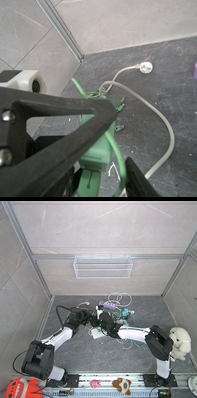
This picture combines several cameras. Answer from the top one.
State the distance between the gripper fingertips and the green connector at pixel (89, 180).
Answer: 18 millimeters
